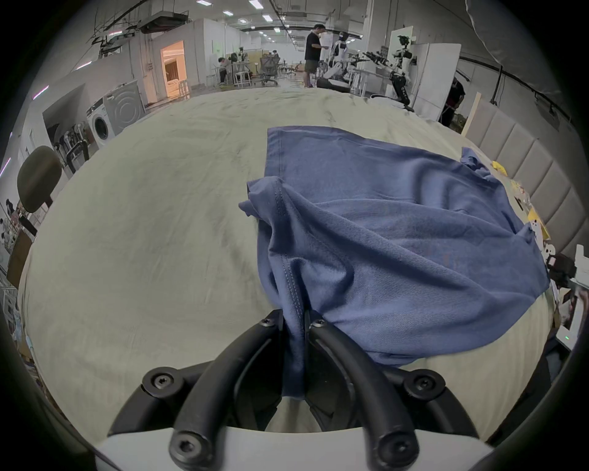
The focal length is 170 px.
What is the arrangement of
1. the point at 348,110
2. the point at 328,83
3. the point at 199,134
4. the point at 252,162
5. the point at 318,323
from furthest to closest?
the point at 328,83 > the point at 348,110 > the point at 199,134 > the point at 252,162 > the point at 318,323

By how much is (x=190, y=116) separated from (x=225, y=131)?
0.241 metres

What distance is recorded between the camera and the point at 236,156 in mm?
192

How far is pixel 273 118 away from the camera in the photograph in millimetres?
284

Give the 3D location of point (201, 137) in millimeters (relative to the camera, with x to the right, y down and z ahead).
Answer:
(-156, -167, 236)

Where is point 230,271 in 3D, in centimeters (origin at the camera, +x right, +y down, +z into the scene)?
(-4.3, 2.3, 11.0)

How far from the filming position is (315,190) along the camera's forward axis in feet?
0.522

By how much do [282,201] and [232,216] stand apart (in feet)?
0.168

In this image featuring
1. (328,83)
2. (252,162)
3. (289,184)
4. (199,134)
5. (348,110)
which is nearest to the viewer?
(289,184)

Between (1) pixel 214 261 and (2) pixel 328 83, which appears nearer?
(1) pixel 214 261

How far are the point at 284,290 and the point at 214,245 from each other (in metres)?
0.063

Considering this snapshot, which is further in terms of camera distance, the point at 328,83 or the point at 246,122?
the point at 328,83

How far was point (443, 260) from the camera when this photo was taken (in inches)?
4.46

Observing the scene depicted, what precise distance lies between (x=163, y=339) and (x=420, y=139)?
22.54 inches

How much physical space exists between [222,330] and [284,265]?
55mm

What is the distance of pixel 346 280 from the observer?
10.1 centimetres

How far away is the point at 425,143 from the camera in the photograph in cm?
31.6

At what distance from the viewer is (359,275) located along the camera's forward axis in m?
0.105

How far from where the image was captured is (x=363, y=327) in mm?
90

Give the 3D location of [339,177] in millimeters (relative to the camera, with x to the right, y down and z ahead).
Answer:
(46, -62, 172)

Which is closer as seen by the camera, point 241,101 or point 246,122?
point 246,122

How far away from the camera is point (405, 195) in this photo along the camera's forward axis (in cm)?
15.9

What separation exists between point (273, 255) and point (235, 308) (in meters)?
0.041
